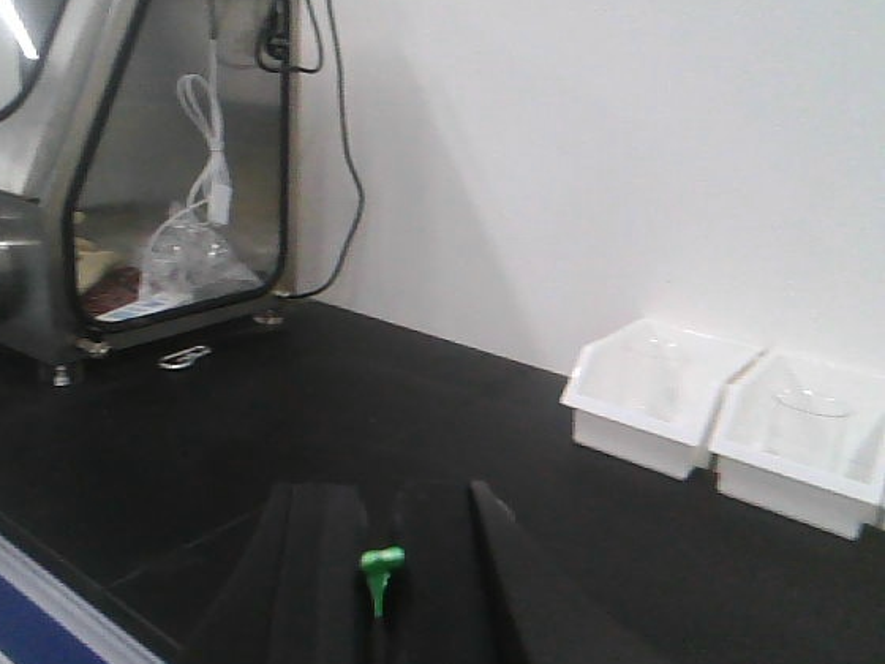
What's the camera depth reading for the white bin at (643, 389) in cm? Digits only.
97.4
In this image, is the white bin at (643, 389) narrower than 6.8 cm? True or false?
false
